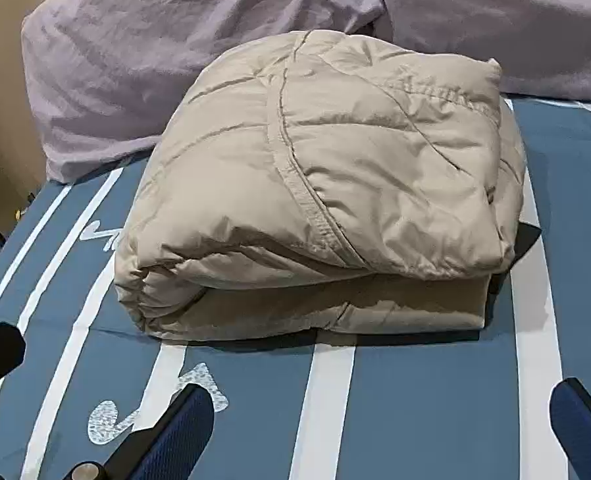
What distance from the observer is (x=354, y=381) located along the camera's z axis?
24.0cm

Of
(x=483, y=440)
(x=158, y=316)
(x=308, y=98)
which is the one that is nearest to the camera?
(x=483, y=440)

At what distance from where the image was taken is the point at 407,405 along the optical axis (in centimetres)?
21.8

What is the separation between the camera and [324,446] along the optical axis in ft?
0.71

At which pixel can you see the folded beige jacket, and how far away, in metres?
(331, 171), 0.216 metres

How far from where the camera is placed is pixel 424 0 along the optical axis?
37.5cm

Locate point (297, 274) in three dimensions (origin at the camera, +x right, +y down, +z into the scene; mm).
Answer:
(1, 19, 224)

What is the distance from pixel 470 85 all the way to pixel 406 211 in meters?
0.11

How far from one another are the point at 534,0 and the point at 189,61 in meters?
0.40

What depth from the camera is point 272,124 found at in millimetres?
249

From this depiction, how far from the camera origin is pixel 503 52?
36.9 cm

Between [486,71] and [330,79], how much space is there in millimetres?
109

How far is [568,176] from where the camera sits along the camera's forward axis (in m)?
0.30

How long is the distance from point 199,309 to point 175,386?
6.4 cm

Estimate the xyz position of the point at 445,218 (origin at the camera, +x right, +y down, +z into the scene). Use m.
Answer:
(0.077, -0.012, 0.200)

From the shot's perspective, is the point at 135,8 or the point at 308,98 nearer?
the point at 308,98

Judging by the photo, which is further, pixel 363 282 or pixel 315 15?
pixel 315 15

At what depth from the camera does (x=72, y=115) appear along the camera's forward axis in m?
0.56
